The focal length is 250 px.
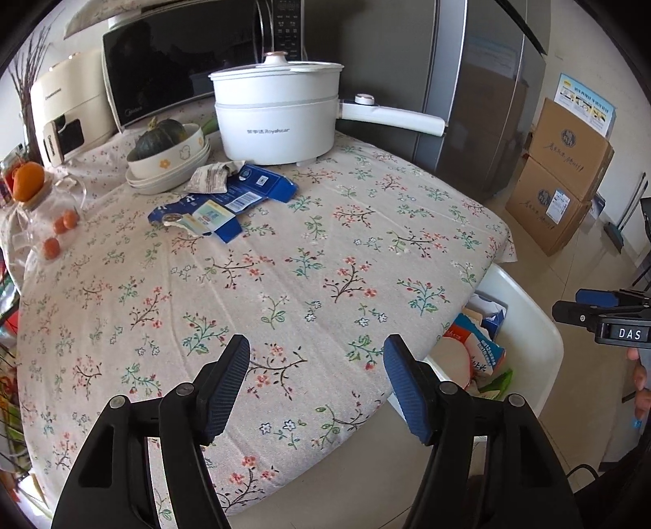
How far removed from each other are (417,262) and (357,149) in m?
0.314

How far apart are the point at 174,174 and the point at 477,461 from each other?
81.2cm

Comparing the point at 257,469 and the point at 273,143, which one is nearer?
the point at 257,469

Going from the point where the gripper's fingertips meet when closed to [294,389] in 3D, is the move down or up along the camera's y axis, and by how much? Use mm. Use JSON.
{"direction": "down", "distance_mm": 56}

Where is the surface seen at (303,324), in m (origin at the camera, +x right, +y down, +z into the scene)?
(-0.013, 0.045, 0.218)

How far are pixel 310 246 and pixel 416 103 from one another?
0.473 m

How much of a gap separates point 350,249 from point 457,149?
0.483 m

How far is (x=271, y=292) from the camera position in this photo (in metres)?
0.239

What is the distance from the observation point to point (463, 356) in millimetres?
343

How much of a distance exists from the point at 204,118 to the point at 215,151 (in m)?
0.135

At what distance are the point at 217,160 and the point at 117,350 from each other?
0.382m

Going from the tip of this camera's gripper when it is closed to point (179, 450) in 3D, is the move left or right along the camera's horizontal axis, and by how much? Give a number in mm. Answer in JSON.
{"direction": "left", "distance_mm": 36}

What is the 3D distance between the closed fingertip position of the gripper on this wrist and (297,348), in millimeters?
80

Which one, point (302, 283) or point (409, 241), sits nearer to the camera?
point (302, 283)

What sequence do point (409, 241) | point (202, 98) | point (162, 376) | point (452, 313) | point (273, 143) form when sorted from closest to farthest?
point (162, 376) → point (452, 313) → point (409, 241) → point (273, 143) → point (202, 98)

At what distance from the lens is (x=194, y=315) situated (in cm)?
22.0

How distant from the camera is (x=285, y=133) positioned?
34.1cm

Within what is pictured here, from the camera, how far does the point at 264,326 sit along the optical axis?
8.54 inches

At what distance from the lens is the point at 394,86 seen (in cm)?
47.1

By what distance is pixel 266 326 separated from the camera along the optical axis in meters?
0.217

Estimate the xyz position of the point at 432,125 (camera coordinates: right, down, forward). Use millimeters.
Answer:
(214, -279, 371)

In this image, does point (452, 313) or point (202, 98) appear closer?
point (452, 313)

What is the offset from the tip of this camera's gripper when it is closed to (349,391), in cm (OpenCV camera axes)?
(2.4, 5.7, 4.9)

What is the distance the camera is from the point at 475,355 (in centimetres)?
34.3

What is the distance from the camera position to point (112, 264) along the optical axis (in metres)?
0.257

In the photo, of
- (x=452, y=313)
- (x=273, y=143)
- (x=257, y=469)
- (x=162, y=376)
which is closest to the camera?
(x=257, y=469)

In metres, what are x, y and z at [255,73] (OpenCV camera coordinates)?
(-0.088, -0.281, 0.256)
